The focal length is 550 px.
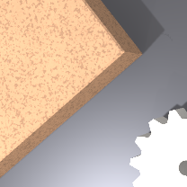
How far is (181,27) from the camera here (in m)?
0.242

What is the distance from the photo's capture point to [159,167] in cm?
23.2

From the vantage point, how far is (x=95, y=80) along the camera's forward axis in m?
0.236

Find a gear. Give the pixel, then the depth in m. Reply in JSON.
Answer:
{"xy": [175, 173], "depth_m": 0.229}

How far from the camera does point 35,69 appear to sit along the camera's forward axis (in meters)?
0.242

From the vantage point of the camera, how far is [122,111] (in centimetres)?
25.4

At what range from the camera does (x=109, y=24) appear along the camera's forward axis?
0.777 ft
